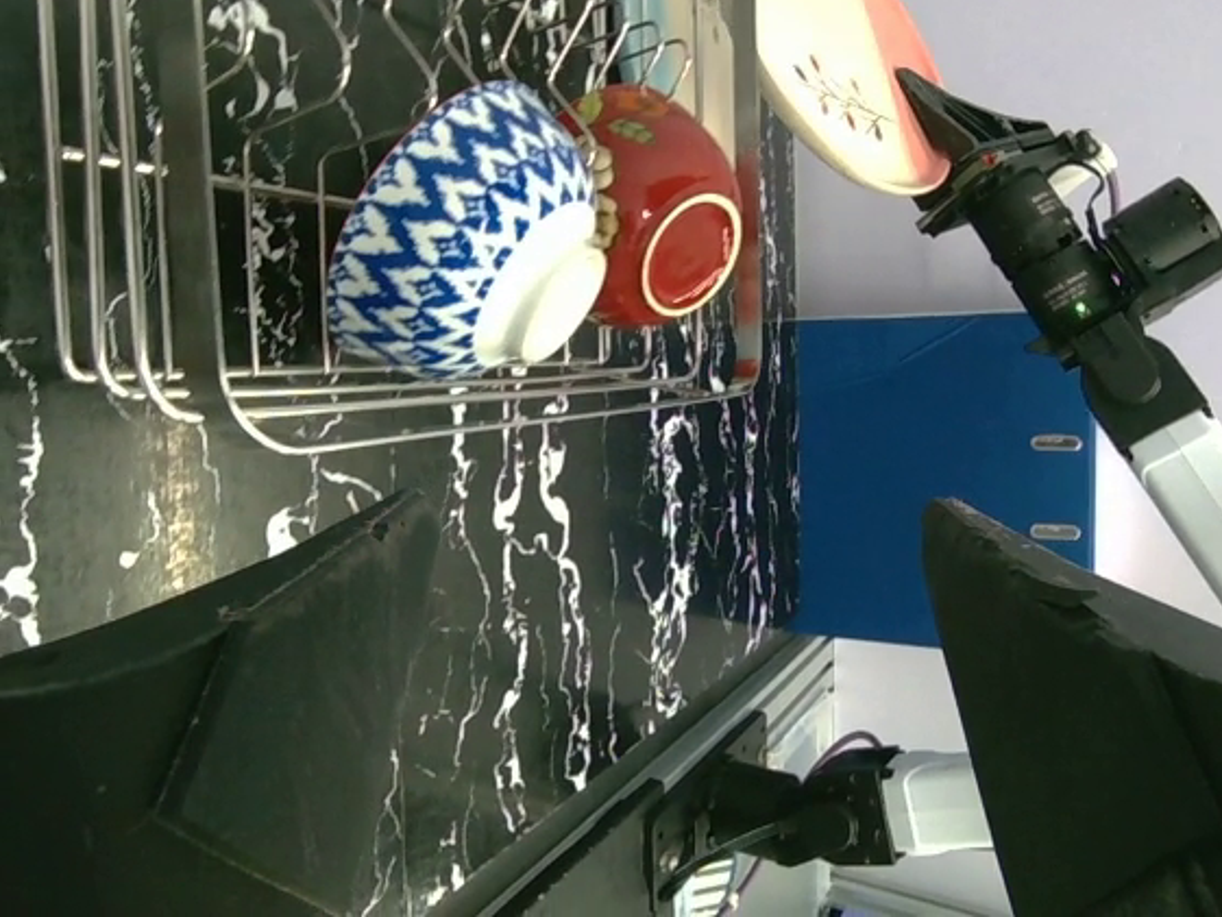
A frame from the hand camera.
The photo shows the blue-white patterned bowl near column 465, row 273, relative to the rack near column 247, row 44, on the right.
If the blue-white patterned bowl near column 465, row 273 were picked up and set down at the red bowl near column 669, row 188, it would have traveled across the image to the right.
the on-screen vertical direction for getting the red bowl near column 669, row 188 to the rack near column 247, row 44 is up
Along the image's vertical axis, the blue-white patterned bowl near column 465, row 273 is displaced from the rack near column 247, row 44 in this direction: down.
